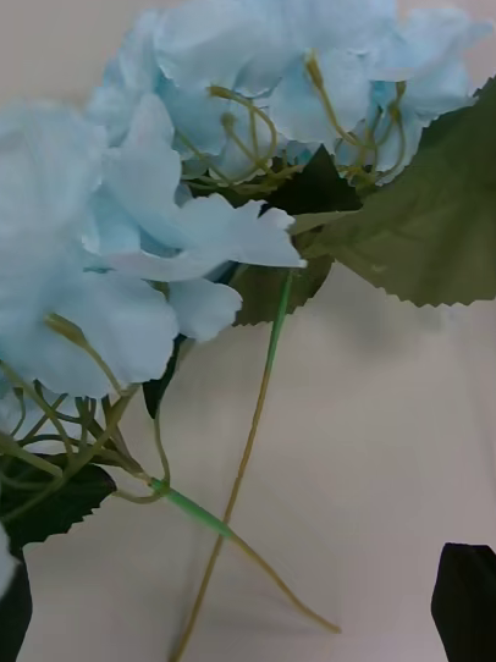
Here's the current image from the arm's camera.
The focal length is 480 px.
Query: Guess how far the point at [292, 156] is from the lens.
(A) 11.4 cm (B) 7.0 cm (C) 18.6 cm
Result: (C)
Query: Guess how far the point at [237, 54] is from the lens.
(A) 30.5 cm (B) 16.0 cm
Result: (B)
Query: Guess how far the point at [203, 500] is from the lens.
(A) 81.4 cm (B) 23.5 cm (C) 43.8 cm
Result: (B)
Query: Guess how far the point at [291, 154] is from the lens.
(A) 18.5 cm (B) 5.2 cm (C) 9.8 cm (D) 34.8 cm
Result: (A)
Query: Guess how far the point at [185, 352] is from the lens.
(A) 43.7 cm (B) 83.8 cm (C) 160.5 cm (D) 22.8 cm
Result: (D)
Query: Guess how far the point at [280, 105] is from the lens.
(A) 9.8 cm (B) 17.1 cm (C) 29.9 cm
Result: (B)
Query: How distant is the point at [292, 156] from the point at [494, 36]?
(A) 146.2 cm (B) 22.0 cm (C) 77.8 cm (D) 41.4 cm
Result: (B)
